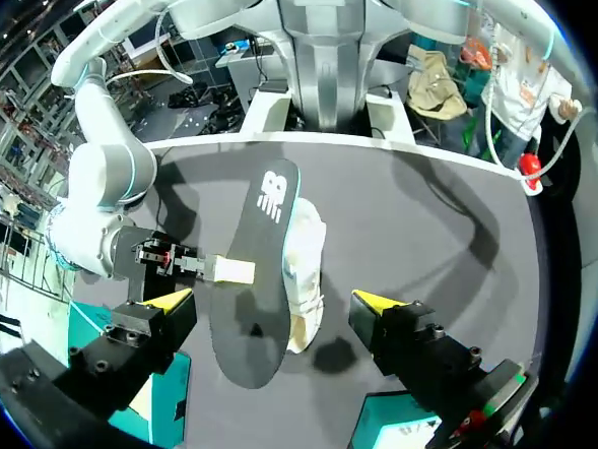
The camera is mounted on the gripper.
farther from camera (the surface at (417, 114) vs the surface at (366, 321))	the surface at (417, 114)
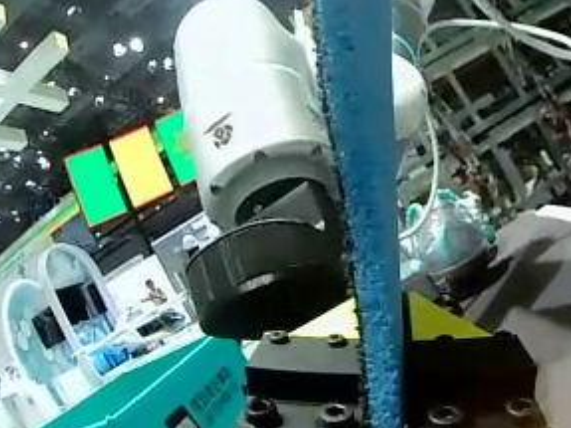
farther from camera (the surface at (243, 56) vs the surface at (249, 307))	the surface at (243, 56)
